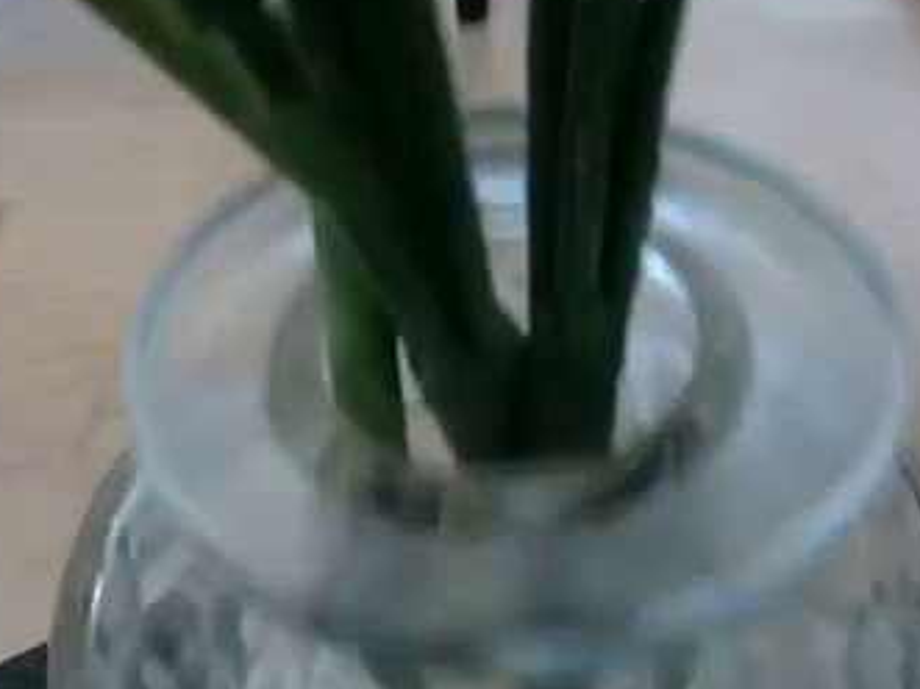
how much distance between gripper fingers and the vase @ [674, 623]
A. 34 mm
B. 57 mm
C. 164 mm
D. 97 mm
A. 34 mm
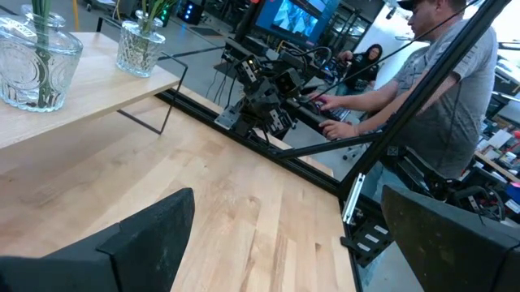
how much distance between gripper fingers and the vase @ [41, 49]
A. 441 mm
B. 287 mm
B. 287 mm
